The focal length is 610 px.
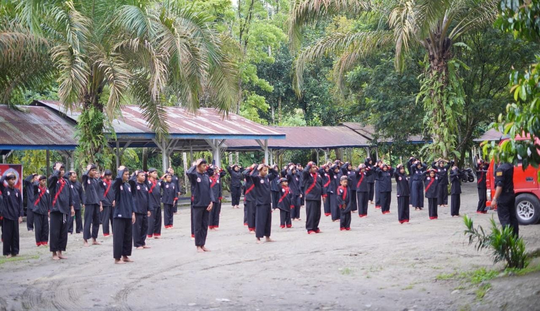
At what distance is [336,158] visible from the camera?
42625mm

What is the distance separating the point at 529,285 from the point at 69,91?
1229cm

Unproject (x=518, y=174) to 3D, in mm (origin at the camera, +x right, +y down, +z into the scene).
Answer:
(5822, 449, 14172)

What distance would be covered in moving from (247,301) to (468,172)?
3312cm

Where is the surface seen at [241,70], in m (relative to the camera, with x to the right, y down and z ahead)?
(-1.62, -4.76, 33.88)

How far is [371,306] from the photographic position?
712 centimetres

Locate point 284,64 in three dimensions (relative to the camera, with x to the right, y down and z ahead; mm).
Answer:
(996, -6247, 41406)

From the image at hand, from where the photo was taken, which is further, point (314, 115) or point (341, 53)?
point (314, 115)

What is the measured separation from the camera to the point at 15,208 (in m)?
12.5

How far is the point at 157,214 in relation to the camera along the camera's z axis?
50.2ft

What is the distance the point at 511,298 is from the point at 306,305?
2333 millimetres

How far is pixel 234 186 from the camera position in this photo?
24.6 m

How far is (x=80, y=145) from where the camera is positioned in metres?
18.8

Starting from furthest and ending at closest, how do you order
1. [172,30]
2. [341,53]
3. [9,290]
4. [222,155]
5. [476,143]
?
[476,143] → [222,155] → [341,53] → [172,30] → [9,290]

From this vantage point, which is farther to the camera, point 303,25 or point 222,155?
point 222,155

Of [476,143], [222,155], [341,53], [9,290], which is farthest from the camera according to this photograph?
[476,143]

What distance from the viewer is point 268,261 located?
10.6 meters

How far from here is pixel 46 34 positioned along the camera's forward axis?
57.5ft

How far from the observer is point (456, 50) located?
28.5m

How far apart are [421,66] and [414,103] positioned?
1938 mm

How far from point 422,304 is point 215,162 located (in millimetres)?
20144

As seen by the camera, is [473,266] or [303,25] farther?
[303,25]

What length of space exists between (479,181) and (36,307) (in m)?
13.8
